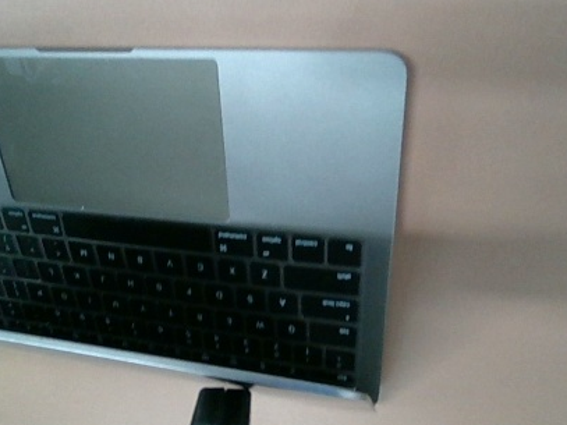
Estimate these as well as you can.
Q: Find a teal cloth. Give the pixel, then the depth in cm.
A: Not in the image
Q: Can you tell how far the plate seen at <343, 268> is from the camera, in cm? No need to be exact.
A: Plate not visible
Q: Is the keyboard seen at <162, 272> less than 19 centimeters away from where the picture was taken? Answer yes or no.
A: No
